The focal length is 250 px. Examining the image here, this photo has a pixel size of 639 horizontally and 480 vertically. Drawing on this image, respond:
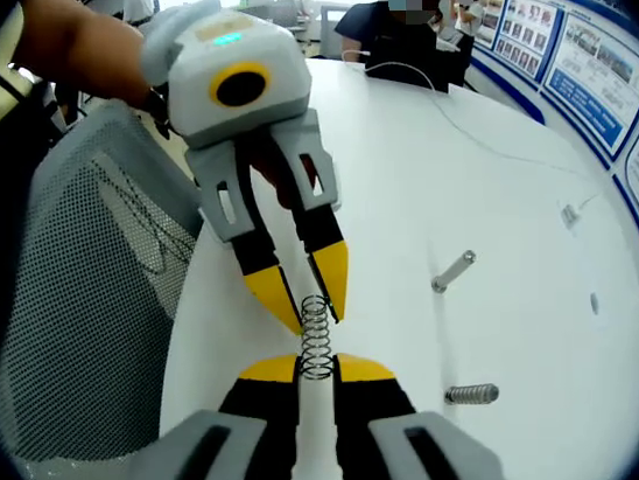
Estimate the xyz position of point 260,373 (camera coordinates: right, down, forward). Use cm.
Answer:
(-2.2, 4.9, 8.0)

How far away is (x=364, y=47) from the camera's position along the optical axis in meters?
0.719

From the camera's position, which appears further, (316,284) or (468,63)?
(468,63)

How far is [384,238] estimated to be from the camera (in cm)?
24.2

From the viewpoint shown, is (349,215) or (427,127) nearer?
(349,215)

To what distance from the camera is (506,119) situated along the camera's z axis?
48.7cm

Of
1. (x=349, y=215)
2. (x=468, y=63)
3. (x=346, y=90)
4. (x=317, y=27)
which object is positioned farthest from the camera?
(x=317, y=27)

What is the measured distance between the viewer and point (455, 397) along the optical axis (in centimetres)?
14.7

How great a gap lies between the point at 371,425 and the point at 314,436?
0.135m

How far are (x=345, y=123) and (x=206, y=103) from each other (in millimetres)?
309

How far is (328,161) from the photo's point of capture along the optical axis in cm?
14.0

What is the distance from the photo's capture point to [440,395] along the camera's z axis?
0.525 ft

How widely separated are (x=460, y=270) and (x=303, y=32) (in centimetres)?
432.0

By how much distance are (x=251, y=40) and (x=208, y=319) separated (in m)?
0.201

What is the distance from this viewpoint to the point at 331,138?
33.2 cm

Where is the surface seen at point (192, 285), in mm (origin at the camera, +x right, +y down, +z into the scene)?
(-117, 42, 204)

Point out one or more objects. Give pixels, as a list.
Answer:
- spring (314,338)
- mesh chair (93,290)

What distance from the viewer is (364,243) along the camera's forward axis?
0.238 meters
